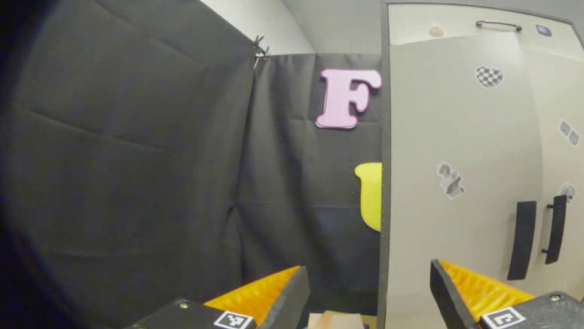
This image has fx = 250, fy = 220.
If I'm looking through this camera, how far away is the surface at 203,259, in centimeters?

78.3 cm

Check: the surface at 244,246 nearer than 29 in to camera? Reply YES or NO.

NO

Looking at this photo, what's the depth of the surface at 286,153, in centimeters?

100.8 cm

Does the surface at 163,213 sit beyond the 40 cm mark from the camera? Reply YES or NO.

YES

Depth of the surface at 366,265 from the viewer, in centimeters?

83.8 cm

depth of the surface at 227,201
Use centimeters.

95.6 cm

